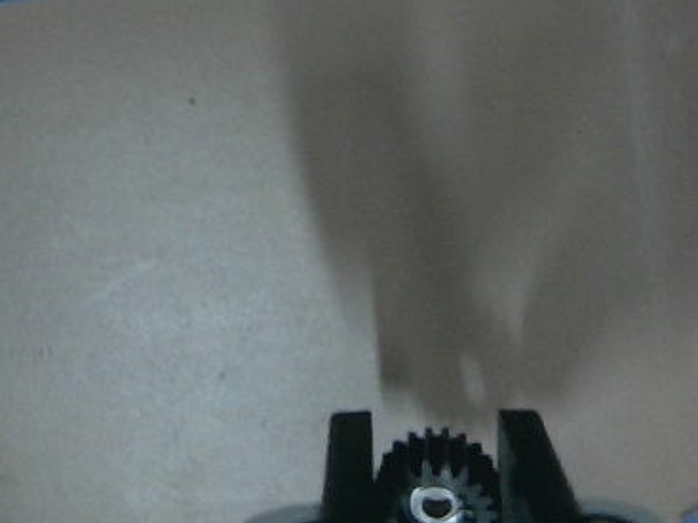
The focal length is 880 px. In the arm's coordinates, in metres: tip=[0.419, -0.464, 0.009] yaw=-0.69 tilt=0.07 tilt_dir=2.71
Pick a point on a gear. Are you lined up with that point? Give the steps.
Gear: pixel (438, 485)
Going straight down, the gripper lands at: (434, 466)
Error right in the image ≈ 0.001 m
Error up in the image ≈ 0.006 m, after correcting for the viewing angle (in raw pixels, the point is below the landing spot)
Image right, in the arm's axes = (cos(yaw), sin(yaw)) = (cos(-0.69), sin(-0.69)) = (0.771, -0.637)
Image up, in the arm's axes = (-sin(yaw), cos(yaw)) = (0.637, 0.771)
Move = error right × image right + error up × image up = 0.001 × (0.771, -0.637) + 0.006 × (0.637, 0.771) = (0.005, 0.004) m
Target = tip + move = (0.419, -0.464) + (0.005, 0.004) = (0.424, -0.460) m
Length of the move = √(0.005² + 0.004²) = 0.006 m
Lined up (within 0.02 m)? 0.006 < 0.02, so yes
